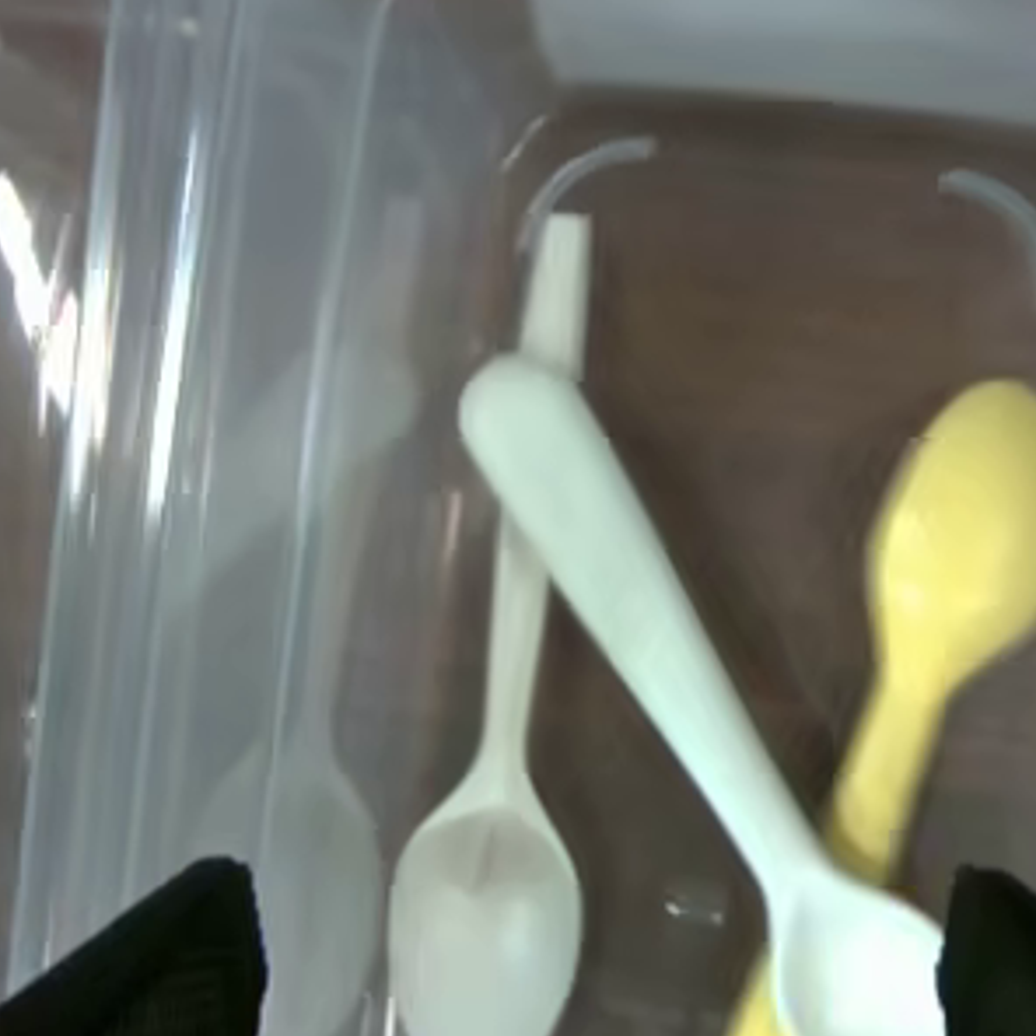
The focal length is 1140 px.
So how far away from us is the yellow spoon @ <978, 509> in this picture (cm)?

19

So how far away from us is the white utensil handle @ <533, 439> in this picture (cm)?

20

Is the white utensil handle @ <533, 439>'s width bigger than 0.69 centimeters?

yes

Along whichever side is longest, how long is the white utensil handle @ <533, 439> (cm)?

11

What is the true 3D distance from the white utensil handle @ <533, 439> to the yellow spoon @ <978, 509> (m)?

0.08

